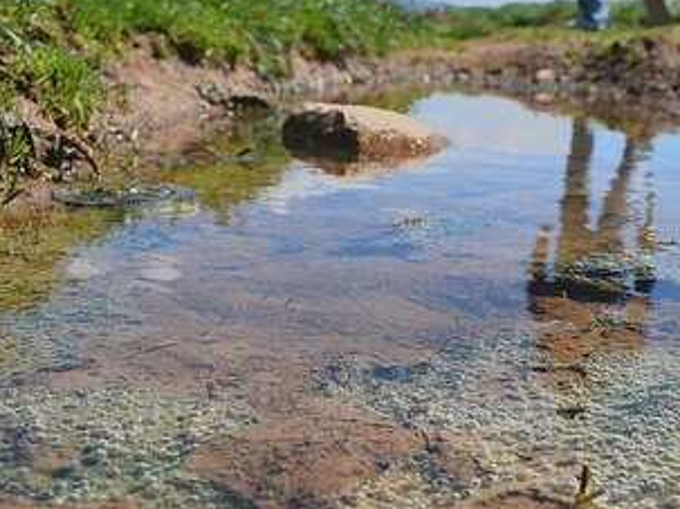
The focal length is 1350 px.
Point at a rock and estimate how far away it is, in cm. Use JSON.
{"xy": [357, 133], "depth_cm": 307.4}
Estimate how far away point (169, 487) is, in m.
1.364
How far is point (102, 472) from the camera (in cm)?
138.1
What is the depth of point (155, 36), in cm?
384.5
